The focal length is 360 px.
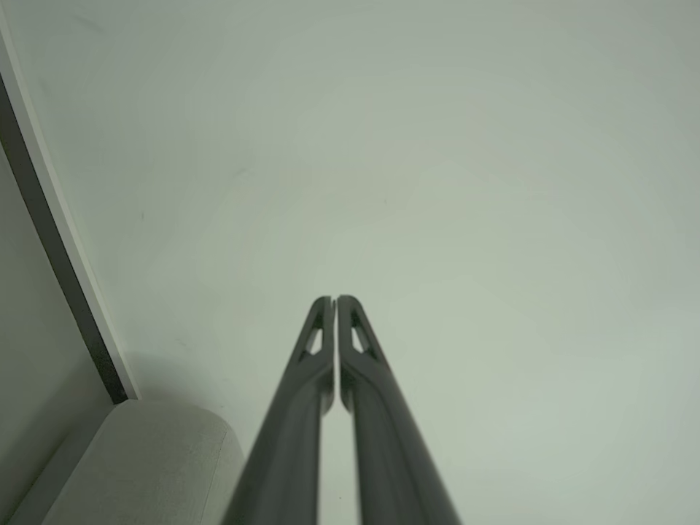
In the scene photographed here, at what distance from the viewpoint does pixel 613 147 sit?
0.58 meters

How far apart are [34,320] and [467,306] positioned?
2.645 feet

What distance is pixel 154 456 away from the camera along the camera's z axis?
555 mm

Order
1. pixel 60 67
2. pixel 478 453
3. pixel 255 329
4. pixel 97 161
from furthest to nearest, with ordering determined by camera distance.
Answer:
1. pixel 478 453
2. pixel 255 329
3. pixel 97 161
4. pixel 60 67

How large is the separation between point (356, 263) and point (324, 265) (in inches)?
2.33

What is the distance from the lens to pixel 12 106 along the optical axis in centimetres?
48.7

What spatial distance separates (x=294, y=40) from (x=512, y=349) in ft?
2.33

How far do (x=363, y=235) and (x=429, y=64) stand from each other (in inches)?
10.86

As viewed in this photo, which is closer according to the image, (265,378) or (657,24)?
(657,24)

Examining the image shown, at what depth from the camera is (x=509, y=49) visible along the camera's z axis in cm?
51.3

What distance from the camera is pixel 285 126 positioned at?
0.54m

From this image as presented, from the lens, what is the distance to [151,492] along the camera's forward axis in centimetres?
50.3

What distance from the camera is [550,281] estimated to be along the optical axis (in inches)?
27.45

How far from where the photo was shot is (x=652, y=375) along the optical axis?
82.1 centimetres

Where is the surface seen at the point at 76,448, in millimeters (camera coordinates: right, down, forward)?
(-482, 327, 562)

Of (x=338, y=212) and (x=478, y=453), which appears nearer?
(x=338, y=212)

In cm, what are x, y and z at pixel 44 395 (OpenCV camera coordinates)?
(-56.0, 24.3, 58.4)

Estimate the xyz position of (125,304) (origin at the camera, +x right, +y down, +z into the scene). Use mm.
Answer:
(-451, 84, 674)

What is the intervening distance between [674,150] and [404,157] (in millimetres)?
439

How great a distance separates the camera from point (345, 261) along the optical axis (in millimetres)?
654

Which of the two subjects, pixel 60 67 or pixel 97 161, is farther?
pixel 97 161

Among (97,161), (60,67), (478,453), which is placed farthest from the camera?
(478,453)

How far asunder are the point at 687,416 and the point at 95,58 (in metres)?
1.47
